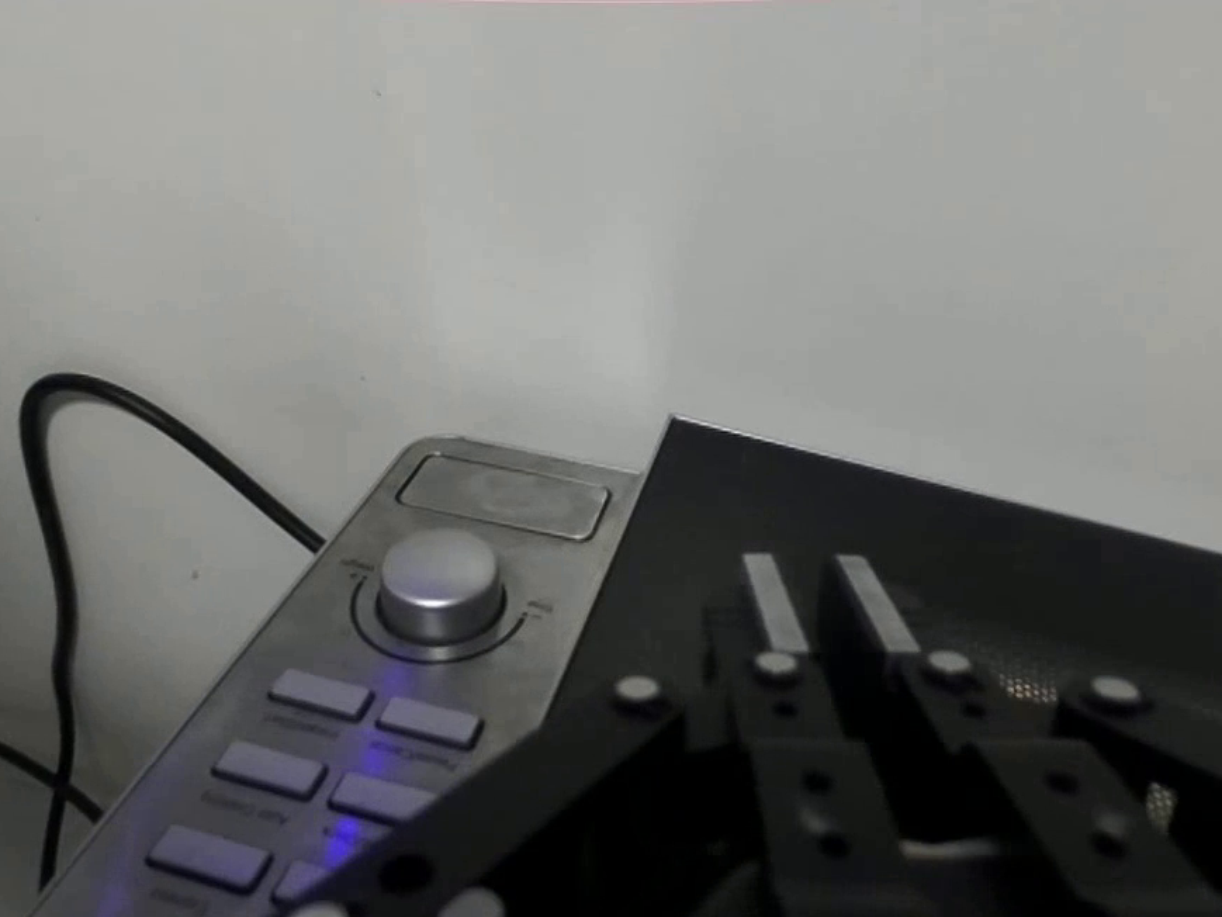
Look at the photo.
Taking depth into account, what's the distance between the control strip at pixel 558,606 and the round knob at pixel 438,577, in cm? about 3.3 cm
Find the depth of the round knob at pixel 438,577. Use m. about 0.240 m
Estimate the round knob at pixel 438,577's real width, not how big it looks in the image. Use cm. about 3.1 cm
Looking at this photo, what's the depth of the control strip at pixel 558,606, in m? about 0.251 m
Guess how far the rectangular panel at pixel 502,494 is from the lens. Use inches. about 11.3 in
